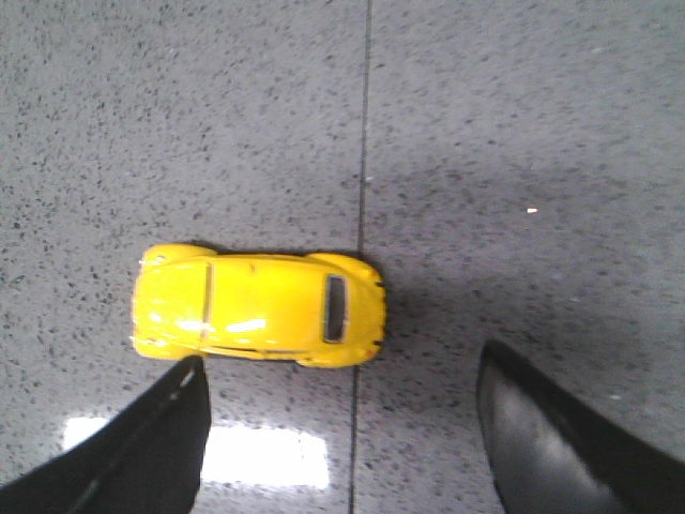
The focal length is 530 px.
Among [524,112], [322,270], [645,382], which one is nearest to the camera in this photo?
[322,270]

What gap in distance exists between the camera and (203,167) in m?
0.249

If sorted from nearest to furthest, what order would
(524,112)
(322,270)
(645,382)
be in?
(322,270)
(645,382)
(524,112)

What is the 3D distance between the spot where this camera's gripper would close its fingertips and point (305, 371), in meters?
0.119

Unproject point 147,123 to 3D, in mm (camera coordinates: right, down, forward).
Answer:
(-92, -58, 253)

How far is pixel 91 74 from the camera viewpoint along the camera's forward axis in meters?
0.258

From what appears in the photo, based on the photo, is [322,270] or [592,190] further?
[592,190]

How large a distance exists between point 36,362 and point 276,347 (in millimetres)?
116

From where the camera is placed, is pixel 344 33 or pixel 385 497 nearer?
pixel 385 497

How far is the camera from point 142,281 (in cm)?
21.9

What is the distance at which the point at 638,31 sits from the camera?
25.8 centimetres

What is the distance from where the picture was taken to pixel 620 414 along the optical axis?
0.227m

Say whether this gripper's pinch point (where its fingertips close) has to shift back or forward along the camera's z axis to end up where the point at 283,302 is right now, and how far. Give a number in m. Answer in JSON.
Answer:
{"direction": "forward", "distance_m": 0.082}

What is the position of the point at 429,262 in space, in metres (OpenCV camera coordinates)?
(0.041, 0.008, 0.240)

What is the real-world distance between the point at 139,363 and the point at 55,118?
12.4 cm

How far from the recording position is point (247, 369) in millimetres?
233

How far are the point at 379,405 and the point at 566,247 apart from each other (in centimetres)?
11.0

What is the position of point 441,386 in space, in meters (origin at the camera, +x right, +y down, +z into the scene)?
(0.045, 0.062, 0.230)

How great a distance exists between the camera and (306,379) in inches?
9.11

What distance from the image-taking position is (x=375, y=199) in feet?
0.804

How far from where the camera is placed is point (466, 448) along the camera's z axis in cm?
22.5

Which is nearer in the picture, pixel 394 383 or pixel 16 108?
pixel 394 383

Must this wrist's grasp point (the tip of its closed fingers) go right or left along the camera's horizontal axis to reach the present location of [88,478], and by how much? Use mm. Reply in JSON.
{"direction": "left", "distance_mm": 36}

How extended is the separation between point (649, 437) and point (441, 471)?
0.089m

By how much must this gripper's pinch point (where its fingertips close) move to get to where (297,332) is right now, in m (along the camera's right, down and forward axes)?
(-0.019, 0.001, 0.082)

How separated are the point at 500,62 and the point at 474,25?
23mm

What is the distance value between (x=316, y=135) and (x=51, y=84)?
0.131 meters
